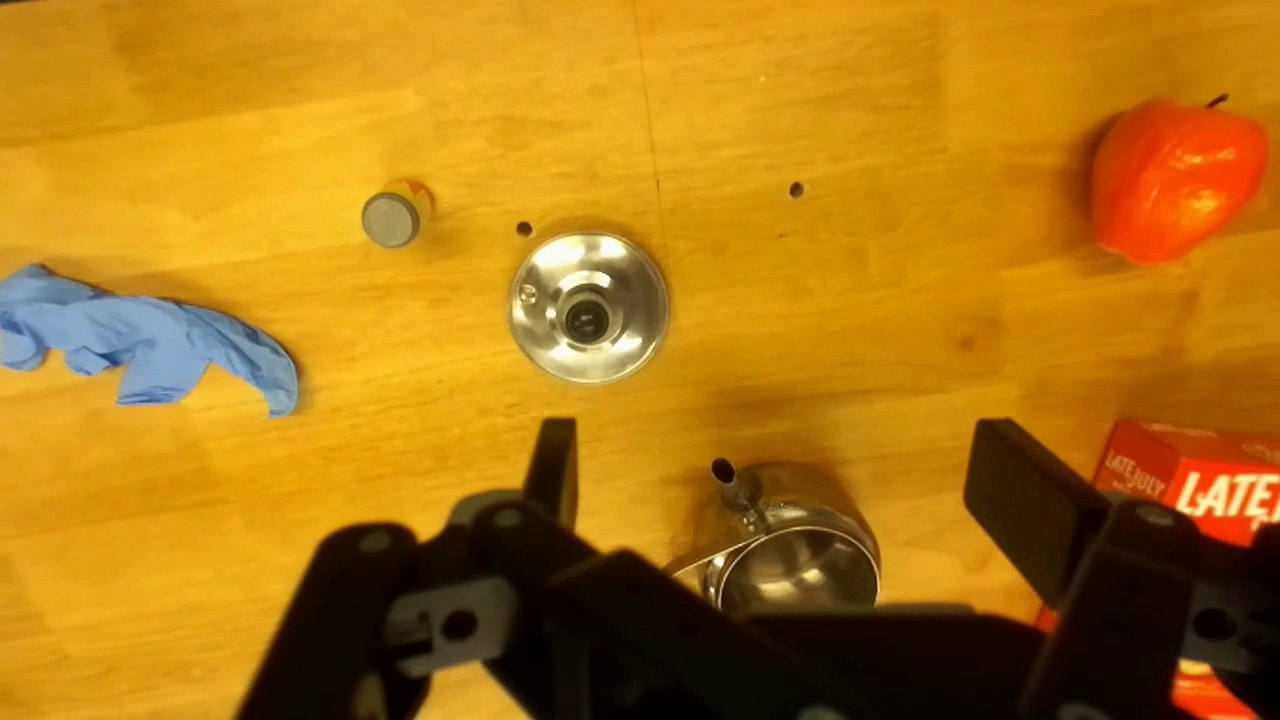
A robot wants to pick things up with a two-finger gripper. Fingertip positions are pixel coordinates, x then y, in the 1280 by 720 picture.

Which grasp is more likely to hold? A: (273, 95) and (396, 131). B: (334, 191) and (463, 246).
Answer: B

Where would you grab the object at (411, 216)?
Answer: [[374, 169], [431, 250]]

